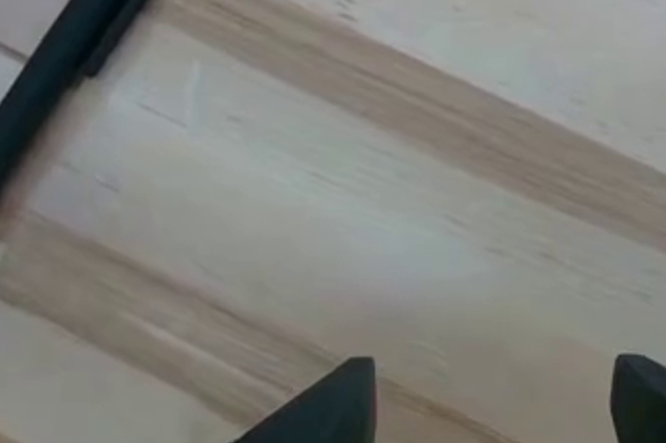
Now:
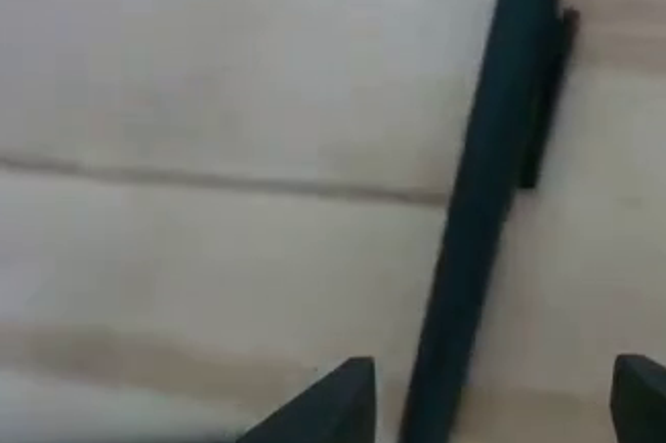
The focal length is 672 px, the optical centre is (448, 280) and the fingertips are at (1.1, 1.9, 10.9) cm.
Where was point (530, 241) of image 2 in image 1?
[88, 110]
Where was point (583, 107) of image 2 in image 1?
[145, 41]
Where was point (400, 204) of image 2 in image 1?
out of view
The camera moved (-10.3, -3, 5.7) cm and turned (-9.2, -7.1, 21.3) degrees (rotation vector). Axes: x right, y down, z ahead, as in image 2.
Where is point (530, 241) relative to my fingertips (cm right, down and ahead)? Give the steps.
Same point in image 1: (88, 110)
Lens distortion: small
Without the rotation = (88, 110) rotated by (9.2, 7.1, -21.3) degrees = (122, 134)
Shift in x = 122 − 530 = -408 px
Pixels from centre = 122 − 448 = -326 px
Depth = (focal length × move right − pixels from centre × move ahead) ÷ shift = (672 × (-10.3) − (-326) × 5.7) ÷ (-408) = (-6921.6 − (-1858.2)) ÷ (-408) = -5063.4 ÷ (-408) = 12.4 cm
Right of the camera = (x − centre x) × depth ÷ focal length = (530 − 448) × 12.4 ÷ 672 = 1.5 cm
Down from the camera = (y − centre y) × depth ÷ focal length = (241 − 280) × 12.4 ÷ 672 = -0.7 cm
Offset = (right, down, depth) − fingertips = (1.5, -0.7, 12.4) − (1.1, 1.9, 10.9) = (0.4, -2.6, 1.5) cm
Would closing now pinch that exact spot? no
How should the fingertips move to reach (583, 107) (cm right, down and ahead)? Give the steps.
Same point in image 1: (145, 41)
Lens distortion: small
Without the rotation = (145, 41) rotated by (9.2, 7.1, -21.3) degrees = (140, 47)
Shift in x = 140 − 583 = -443 px
Pixels from centre = 140 − 448 = -308 px
Depth = (focal length × move right − pixels from centre × move ahead) ÷ shift = (672 × (-10.3) − (-308) × 5.7) ÷ (-443) = (-6921.6 − (-1755.6)) ÷ (-443) = -5166 ÷ (-443) = 11.7 cm
Right of the camera = (x − centre x) × depth ÷ focal length = (583 − 448) × 11.7 ÷ 672 = 2.4 cm
Down from the camera = (y − centre y) × depth ÷ focal length = (107 − 280) × 11.7 ÷ 672 = -3.0 cm
Offset = (right, down, depth) − fingertips = (2.4, -3.0, 11.7) − (1.1, 1.9, 10.9) = (1.3, -4.9, 0.8) cm
Would closing now pinch that exact spot? no
